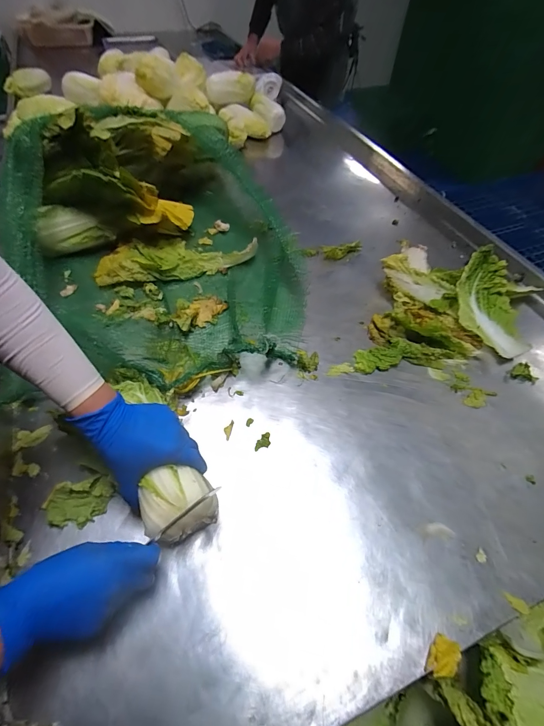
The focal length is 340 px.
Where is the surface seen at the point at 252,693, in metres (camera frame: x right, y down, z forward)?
(-0.021, 0.361, 0.371)

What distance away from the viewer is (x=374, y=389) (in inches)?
24.14

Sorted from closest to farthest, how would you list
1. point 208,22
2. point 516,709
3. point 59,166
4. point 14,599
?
1. point 14,599
2. point 516,709
3. point 59,166
4. point 208,22

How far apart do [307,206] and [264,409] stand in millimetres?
664

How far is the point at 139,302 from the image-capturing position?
26.92 inches

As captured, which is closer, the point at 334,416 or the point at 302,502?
the point at 302,502

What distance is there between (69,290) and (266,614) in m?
0.69

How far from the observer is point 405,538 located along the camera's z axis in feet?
1.54

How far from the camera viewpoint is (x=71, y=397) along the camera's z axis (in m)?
0.35

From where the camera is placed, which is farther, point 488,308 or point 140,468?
point 488,308

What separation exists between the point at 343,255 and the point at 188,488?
0.64 m

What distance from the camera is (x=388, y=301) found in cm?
73.5

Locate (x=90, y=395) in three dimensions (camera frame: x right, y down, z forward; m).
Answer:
(-0.198, 0.035, 0.366)

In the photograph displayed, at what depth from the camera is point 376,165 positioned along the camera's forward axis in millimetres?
1078

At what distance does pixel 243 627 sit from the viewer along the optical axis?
41.0cm

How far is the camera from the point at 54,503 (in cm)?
46.2

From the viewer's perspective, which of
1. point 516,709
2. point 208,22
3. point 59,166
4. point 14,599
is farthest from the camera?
point 208,22

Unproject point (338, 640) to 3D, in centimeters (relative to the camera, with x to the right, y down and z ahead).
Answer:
(7.8, 32.7, 40.3)

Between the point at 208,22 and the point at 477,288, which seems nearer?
the point at 477,288

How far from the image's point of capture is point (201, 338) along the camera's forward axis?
65.9 cm

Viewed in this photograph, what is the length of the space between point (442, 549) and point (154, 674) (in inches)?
15.05

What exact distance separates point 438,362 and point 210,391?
0.42 meters

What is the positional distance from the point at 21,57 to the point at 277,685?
2667mm
